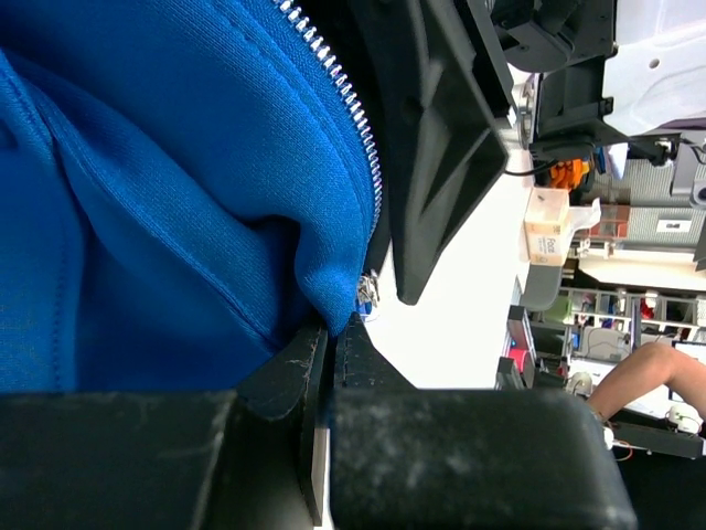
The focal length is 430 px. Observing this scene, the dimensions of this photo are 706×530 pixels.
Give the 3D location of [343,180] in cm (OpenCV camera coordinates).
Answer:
(-0.4, -2.4, 12.2)

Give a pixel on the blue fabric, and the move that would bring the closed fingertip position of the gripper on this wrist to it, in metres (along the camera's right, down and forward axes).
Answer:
(166, 221), offset (-0.035, -0.028, -0.055)

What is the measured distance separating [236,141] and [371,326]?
0.260 metres

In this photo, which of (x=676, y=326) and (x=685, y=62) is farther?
(x=676, y=326)

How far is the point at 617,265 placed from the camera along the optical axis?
18.363ft

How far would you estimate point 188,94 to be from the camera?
92 millimetres

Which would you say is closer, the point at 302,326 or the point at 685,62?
the point at 302,326

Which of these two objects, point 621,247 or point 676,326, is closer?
point 676,326

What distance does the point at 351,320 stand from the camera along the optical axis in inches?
5.15

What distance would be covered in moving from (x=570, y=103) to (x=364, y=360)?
14.36 inches

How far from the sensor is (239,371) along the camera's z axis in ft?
0.419

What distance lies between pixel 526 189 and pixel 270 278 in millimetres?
858

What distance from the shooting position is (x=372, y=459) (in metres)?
0.032

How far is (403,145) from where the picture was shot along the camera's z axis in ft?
0.505

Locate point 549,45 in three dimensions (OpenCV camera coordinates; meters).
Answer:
(0.105, -0.120, 0.234)

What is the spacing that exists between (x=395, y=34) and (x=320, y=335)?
0.094 m

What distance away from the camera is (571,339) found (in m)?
2.907

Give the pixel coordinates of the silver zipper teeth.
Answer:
(355,113)

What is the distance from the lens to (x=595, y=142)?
1.279 feet
